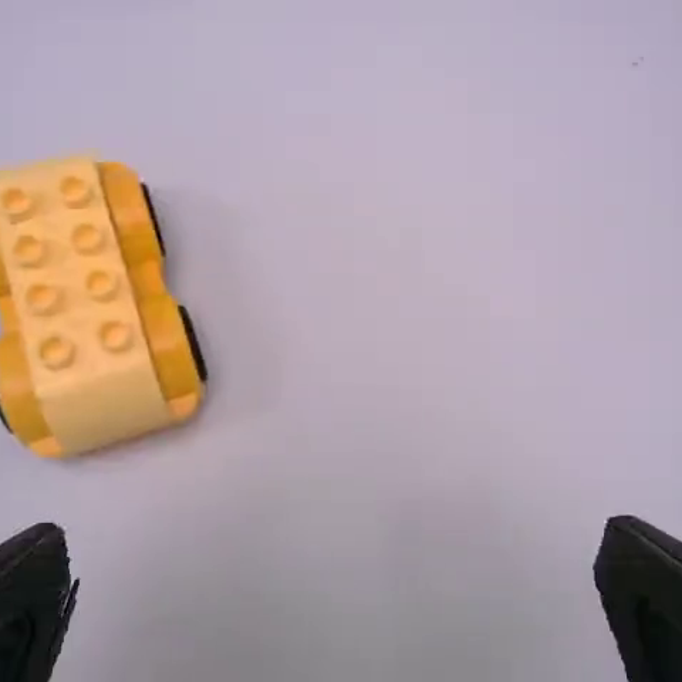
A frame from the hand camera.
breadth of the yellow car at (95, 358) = 5.1 centimeters
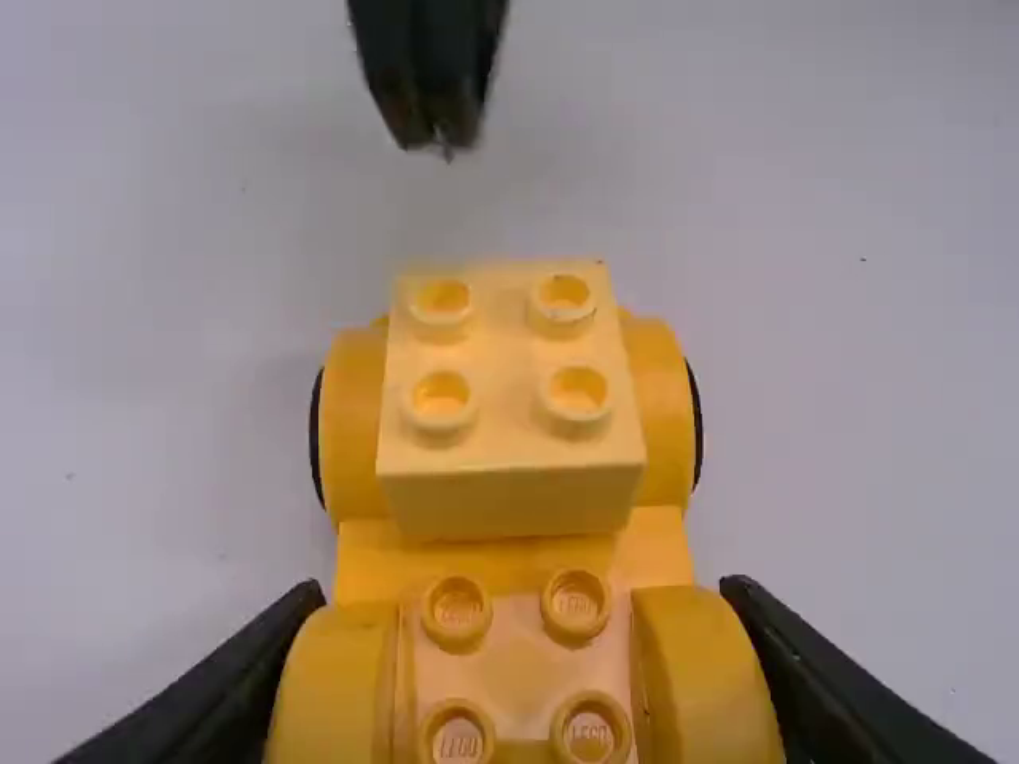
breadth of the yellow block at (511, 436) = 3.2 centimeters
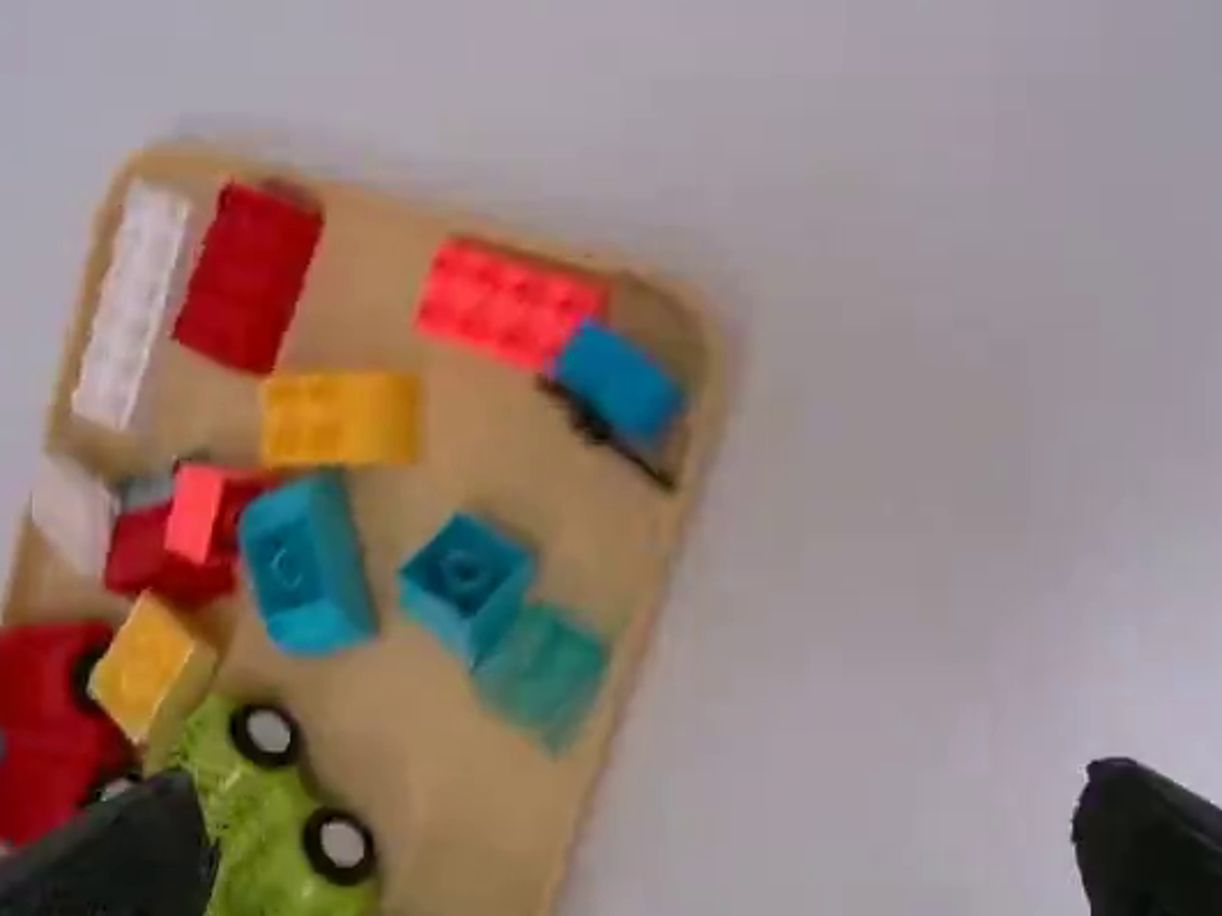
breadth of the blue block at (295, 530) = 3.8 centimeters
